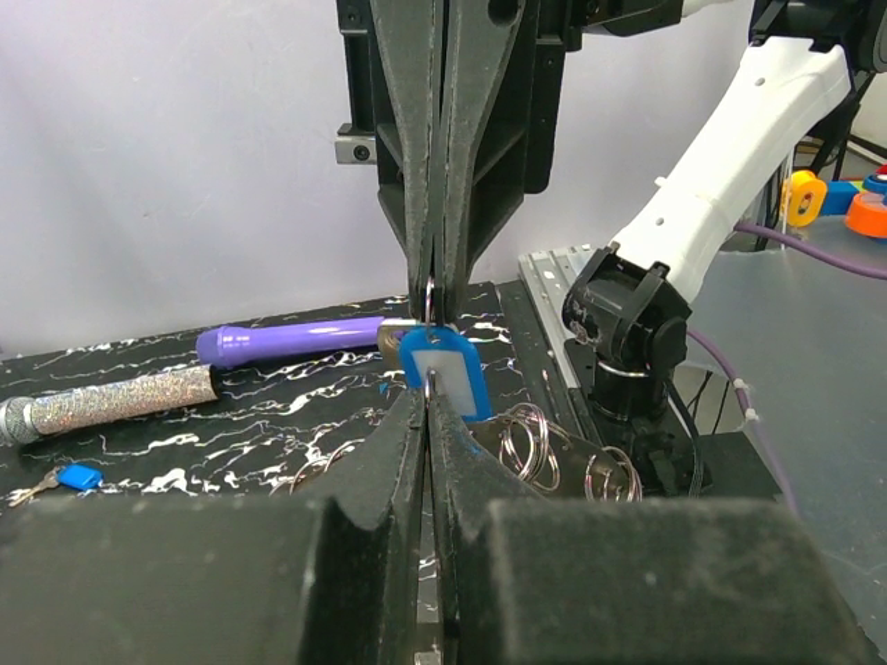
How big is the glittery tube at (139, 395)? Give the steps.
True size ≈ 18.5 cm
Opposite edges: (31, 418), (210, 381)
Apparent size = √((210 − 31)² + (418 − 381)²) = 183 px
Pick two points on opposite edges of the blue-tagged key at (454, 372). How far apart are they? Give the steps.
True size ≈ 2.1 cm
Opposite edges: (408, 383), (481, 366)
Apparent size = √((481 − 408)² + (383 − 366)²) = 75 px
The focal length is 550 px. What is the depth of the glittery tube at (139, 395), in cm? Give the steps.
Distance = focal length × true size / apparent size = 550 × 18.5 / 183 = 55.6 cm
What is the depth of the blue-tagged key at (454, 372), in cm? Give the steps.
Distance = focal length × true size / apparent size = 550 × 2.1 / 75 = 15.4 cm
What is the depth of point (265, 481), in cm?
48.8
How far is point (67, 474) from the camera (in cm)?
52.4
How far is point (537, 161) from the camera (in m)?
0.187
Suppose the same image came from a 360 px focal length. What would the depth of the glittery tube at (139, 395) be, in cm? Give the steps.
Distance = focal length × true size / apparent size = 360 × 18.5 / 183 = 36.4 cm
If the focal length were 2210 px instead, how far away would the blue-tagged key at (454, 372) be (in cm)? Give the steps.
Distance = focal length × true size / apparent size = 2210 × 2.1 / 75 = 61.9 cm
